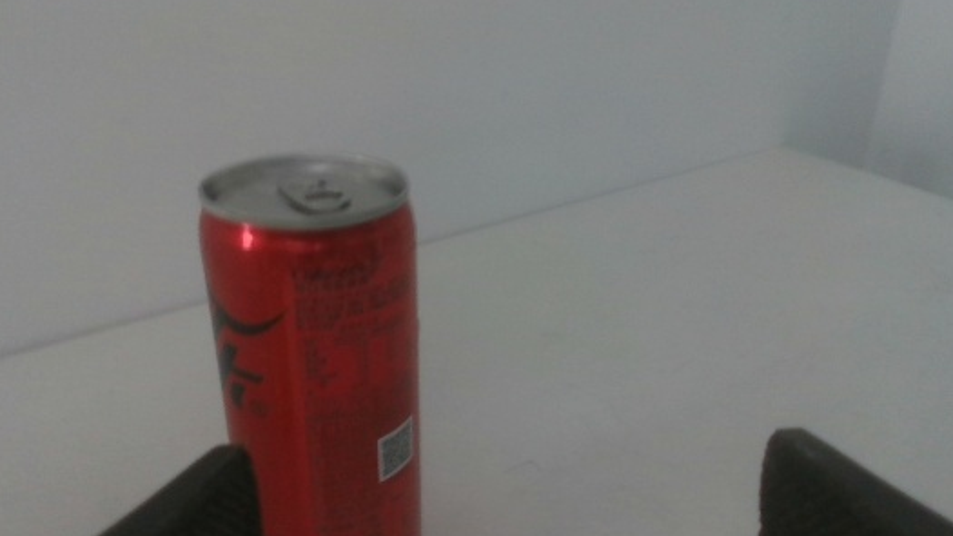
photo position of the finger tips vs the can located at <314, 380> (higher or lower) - lower
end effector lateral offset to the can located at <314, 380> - left by 4.7 cm
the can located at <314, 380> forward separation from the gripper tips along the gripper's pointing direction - 9.4 cm
